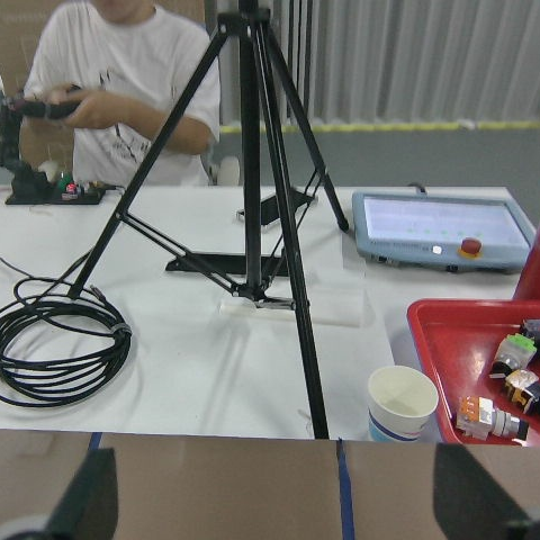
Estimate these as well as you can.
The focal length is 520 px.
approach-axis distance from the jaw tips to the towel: Not in frame
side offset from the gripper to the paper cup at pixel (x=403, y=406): 6.3 inches to the right
